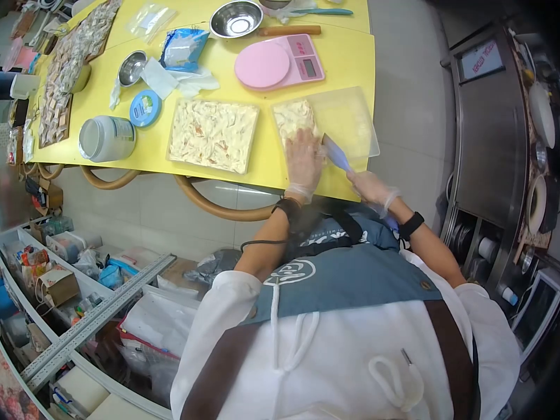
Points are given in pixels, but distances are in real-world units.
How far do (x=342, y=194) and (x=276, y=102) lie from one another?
0.954 feet

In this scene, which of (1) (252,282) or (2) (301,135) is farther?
(2) (301,135)

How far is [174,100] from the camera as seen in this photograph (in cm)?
49.6

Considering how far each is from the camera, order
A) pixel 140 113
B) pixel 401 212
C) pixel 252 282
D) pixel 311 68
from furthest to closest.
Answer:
pixel 140 113 > pixel 311 68 > pixel 401 212 > pixel 252 282

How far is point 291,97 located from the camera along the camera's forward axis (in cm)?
49.5

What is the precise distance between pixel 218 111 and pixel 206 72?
0.466 feet

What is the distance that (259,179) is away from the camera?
0.548 metres

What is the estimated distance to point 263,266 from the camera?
1.198ft

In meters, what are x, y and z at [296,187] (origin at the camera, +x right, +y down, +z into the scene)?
(0.036, -0.048, 0.461)

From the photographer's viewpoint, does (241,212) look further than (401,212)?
Yes

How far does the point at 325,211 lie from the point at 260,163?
204 mm

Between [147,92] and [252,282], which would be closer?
[252,282]

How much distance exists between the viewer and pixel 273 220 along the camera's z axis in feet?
1.373

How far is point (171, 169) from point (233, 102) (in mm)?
258

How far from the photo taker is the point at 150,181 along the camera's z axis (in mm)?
1468

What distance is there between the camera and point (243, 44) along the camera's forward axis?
464 millimetres

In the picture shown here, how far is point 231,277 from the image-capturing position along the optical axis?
302 mm

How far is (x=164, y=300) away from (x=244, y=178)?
92.8 cm

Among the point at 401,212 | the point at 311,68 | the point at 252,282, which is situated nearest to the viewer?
the point at 252,282

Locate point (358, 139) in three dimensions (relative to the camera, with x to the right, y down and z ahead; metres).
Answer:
(0.203, -0.179, 0.505)

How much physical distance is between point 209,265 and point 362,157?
3.580 feet

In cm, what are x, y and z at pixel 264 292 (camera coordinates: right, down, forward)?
(-1.7, 9.8, 24.2)

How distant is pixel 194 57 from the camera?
0.453m
